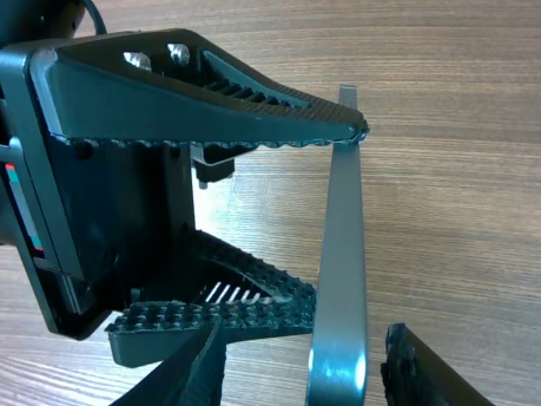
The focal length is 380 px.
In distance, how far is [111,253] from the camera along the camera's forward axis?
13.8cm

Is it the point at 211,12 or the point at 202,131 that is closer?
the point at 202,131

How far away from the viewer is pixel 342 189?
8.8cm

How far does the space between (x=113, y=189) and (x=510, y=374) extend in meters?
0.345

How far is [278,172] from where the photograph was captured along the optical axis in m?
0.414

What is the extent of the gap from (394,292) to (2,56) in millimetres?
331

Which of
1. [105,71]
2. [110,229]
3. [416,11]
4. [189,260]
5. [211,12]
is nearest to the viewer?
[105,71]

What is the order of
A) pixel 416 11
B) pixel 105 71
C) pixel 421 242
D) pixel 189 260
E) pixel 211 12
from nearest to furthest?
pixel 105 71 → pixel 189 260 → pixel 421 242 → pixel 416 11 → pixel 211 12

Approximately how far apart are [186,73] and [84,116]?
4.4 cm

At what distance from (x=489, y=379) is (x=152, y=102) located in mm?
350

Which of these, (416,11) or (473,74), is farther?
(416,11)

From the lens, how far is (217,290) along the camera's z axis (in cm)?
16.0

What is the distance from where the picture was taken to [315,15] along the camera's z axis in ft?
1.496

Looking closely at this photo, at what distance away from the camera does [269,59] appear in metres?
0.456

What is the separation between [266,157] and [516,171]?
253mm

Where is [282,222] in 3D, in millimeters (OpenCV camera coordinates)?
(13, 20, 397)

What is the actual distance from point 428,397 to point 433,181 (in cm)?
33.8

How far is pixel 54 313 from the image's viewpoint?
0.143m

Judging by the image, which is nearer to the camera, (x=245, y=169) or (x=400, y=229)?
(x=400, y=229)

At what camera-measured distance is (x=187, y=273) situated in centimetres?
16.6

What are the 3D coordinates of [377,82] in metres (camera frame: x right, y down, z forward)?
(0.118, -0.133, 0.411)

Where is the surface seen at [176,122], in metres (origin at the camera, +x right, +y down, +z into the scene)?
(-0.024, -0.021, 0.102)

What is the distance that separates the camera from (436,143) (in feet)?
1.233
